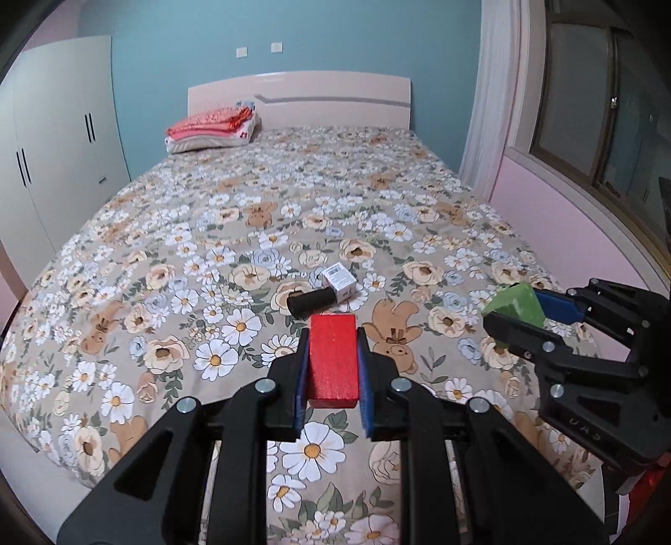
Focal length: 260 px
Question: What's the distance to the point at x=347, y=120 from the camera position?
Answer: roughly 66.3 inches

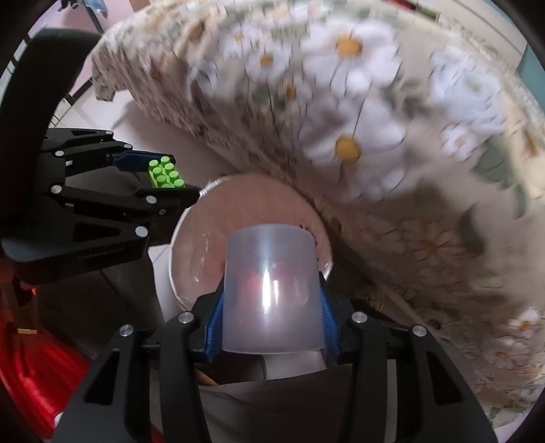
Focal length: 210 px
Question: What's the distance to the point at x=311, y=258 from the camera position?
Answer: roughly 3.7 inches

